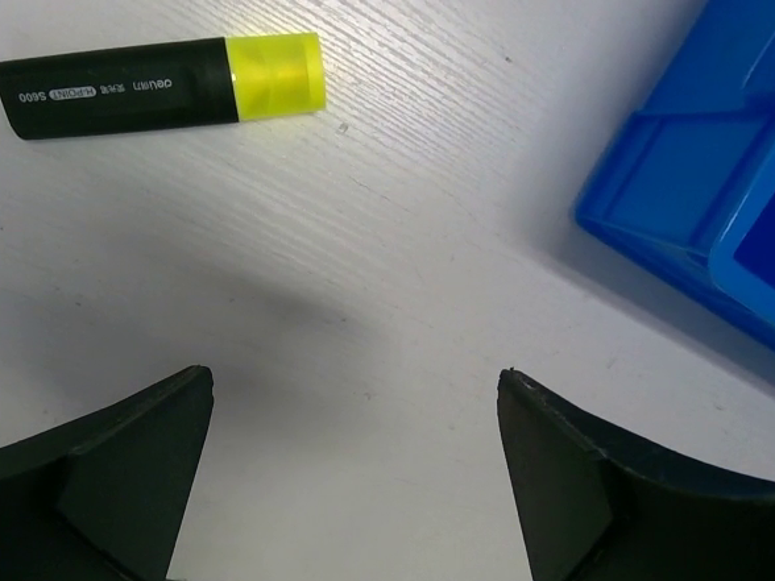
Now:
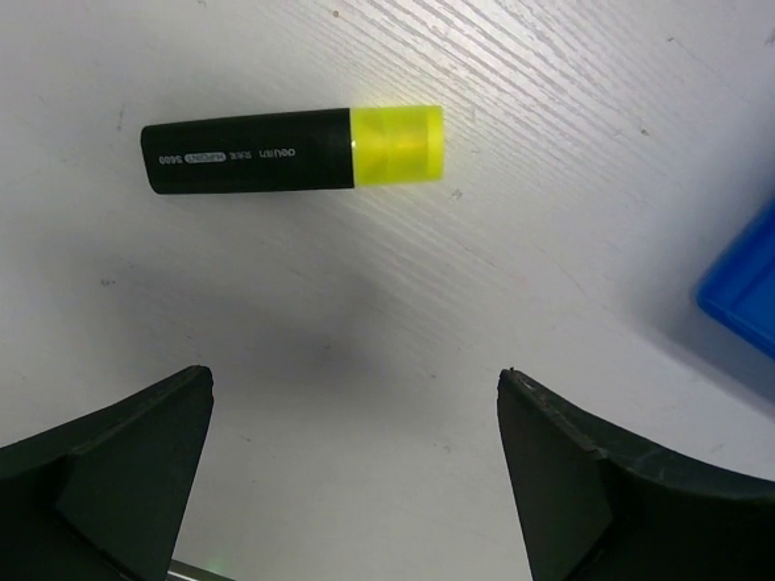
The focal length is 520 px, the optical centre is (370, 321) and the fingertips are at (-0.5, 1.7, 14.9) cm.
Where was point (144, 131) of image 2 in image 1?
out of view
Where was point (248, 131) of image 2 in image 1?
[117, 63]
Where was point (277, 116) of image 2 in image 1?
[147, 48]
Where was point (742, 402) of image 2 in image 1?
[626, 315]
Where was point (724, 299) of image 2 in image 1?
[597, 213]
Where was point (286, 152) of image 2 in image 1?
[162, 83]
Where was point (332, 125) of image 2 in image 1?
[208, 55]
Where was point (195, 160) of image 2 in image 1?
[62, 96]
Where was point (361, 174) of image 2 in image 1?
[245, 107]
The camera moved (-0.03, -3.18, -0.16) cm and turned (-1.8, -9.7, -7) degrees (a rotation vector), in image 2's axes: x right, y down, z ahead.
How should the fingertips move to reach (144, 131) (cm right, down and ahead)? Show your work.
Match in image 1: out of view, so can't triangulate
Estimated depth ~ 17.7 cm
Right of the camera ~ -7.8 cm
Down from the camera ~ -6.6 cm
Offset = (right, down, depth) - fingertips = (-7.8, -6.6, 17.7) - (-0.5, 1.7, 14.9) = (-7.3, -8.3, 2.8) cm
Between the fingers? no
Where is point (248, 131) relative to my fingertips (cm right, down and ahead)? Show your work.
Match in image 1: (117, 63)
Lens distortion: small
With the camera's turn undone = (117, 63) rotated by (1.8, 9.7, 7) degrees = (247, 36)
Disparity in y = 36 - 131 = -95 px
Pixels from centre = 36 - 321 = -285 px
Depth = (focal length * move down - pixels from centre * move ahead) / disparity = (520 * (-3.18) - (-285) * (-0.16)) / (-95) = (-1653.6 - 45.6) / (-95) = -1699.2 / (-95) = 17.9 cm
Right of the camera = (x - centre x) * depth / focal length = (248 - 370) * 17.9 / 520 = -4.2 cm
Down from the camera = (y - centre y) * depth / focal length = (131 - 321) * 17.9 / 520 = -6.5 cm
Offset = (right, down, depth) - fingertips = (-4.2, -6.5, 17.9) - (-0.5, 1.7, 14.9) = (-3.7, -8.2, 3.0) cm
Between the fingers? no
